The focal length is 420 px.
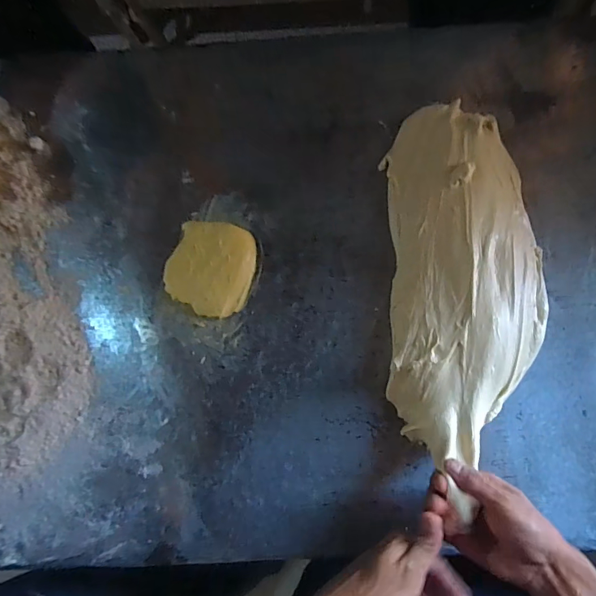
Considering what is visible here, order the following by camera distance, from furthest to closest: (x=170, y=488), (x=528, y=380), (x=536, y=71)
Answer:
(x=536, y=71)
(x=170, y=488)
(x=528, y=380)

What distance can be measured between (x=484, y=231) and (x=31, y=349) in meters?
0.533

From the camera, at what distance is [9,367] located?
1.767ft

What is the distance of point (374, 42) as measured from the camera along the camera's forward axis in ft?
1.832

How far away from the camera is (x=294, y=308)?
0.497 meters

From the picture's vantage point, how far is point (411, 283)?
448 mm

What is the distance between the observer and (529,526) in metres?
0.306

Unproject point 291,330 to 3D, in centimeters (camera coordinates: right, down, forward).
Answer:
(-0.4, 4.2, 49.1)

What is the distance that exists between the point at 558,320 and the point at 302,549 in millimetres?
379

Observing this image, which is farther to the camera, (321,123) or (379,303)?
(321,123)

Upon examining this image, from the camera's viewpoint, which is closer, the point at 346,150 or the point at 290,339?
the point at 290,339

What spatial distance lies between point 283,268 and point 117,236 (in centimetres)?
20.7

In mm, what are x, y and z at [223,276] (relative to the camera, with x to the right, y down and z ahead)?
(-80, -19, 511)

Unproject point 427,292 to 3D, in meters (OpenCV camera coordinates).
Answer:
(0.142, -0.003, 0.437)

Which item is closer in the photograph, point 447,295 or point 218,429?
point 447,295

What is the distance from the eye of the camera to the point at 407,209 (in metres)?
0.480

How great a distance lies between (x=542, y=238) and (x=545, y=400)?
0.188m

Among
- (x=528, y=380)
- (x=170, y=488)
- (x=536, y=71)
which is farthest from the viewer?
(x=536, y=71)

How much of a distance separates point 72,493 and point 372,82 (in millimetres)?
602

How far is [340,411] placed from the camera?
453 mm

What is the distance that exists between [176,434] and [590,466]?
46.1cm

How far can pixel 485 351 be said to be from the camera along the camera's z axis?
40.1cm

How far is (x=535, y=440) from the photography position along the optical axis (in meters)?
0.404
